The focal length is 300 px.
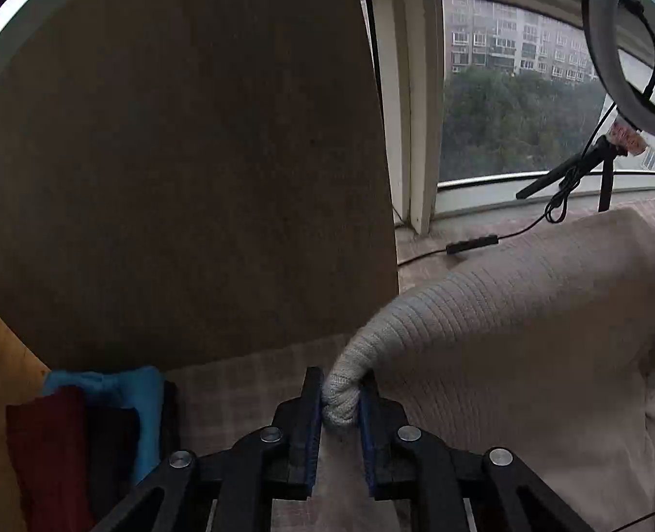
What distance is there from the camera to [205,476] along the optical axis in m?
0.057

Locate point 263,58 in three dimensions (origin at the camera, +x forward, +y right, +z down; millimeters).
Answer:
(112, -31, -97)

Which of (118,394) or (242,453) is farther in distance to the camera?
(118,394)

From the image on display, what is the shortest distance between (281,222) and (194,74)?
96 millimetres

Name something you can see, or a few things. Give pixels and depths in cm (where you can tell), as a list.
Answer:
- beige sweater [515,318]
- checked cloth [248,391]: 26.9 cm
- window [515,90]

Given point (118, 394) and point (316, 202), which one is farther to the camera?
point (118, 394)

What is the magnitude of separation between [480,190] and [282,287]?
0.330 m

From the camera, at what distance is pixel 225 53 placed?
0.351 feet

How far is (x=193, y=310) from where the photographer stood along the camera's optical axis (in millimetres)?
197

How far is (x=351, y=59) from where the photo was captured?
0.387 feet

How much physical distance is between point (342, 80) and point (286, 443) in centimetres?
14.9

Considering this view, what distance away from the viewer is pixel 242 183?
15.0cm

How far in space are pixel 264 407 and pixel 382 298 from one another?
0.536ft

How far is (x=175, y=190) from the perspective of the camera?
5.64 inches

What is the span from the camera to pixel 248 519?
0.136 feet

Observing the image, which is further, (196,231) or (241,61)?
(196,231)

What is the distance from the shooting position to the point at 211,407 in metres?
0.277

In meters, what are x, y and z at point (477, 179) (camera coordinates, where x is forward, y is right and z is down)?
(0.385, 0.217, -0.132)
